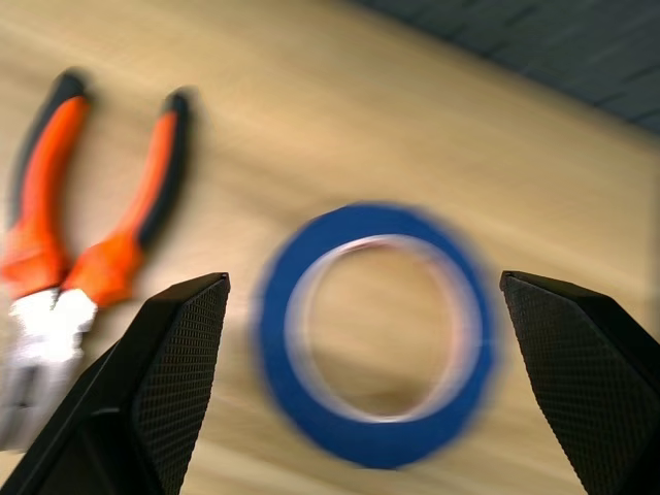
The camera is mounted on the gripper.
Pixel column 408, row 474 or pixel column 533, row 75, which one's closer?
pixel column 408, row 474

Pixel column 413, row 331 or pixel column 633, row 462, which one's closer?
pixel column 633, row 462

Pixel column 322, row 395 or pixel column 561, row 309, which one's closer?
pixel column 561, row 309

